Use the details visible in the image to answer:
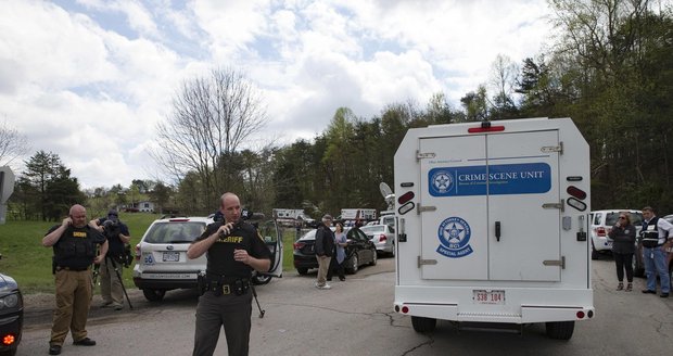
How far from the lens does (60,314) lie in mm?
6543

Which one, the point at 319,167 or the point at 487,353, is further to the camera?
the point at 319,167

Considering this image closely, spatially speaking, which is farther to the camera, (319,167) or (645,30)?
(319,167)

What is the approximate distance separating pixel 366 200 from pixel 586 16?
32.4m

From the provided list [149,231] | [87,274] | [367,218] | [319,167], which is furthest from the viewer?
[319,167]

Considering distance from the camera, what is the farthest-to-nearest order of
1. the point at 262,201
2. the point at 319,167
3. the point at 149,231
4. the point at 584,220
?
1. the point at 319,167
2. the point at 262,201
3. the point at 149,231
4. the point at 584,220

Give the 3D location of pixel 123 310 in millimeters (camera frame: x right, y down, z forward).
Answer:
(-3942, 2458, 9672)

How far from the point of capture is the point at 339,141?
227 ft

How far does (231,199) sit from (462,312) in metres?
3.05

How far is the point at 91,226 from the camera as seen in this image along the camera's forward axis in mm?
7172

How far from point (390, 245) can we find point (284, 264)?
4.89 metres

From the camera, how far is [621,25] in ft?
109

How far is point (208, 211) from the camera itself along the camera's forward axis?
25.4m

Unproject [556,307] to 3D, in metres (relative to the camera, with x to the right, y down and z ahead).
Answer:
(2.36, 1.39, 5.62)

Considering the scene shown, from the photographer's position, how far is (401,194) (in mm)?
6293

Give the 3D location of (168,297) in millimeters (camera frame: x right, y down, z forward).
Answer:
(-3605, 2579, 11250)

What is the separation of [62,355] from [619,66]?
116 ft

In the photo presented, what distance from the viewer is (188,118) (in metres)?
25.0

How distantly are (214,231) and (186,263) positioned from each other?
5658mm

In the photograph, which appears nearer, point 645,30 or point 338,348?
point 338,348

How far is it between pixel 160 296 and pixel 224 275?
7.18 m

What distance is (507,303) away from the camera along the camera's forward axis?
5.80m

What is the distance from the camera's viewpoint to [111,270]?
9.88 metres
